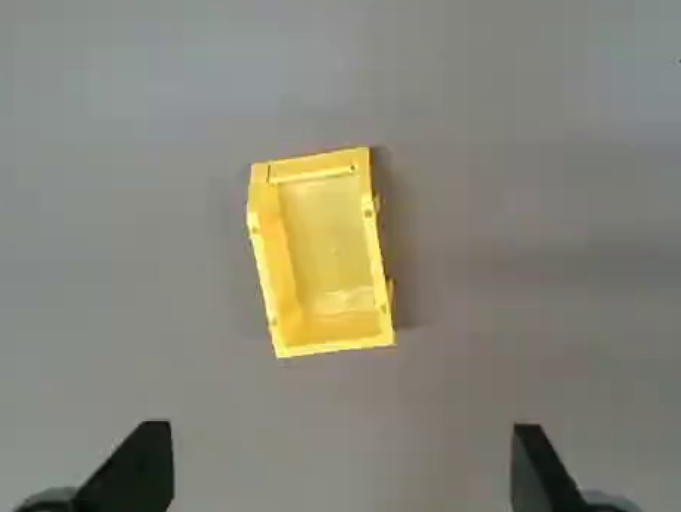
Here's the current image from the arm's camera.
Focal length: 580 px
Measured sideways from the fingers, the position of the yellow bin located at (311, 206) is six centimetres left.
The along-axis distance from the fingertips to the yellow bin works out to forty-two centimetres.
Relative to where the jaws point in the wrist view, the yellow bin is four centimetres up.
